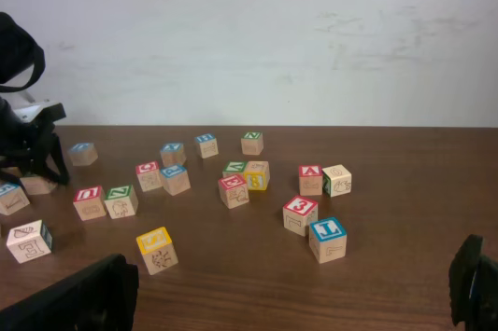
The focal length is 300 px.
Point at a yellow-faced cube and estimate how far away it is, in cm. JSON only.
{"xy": [256, 173], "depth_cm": 41.9}
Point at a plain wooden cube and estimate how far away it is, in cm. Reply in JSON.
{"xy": [156, 247], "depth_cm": 30.4}
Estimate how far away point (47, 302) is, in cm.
6.0
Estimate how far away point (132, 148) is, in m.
0.575
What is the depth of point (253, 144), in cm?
51.9
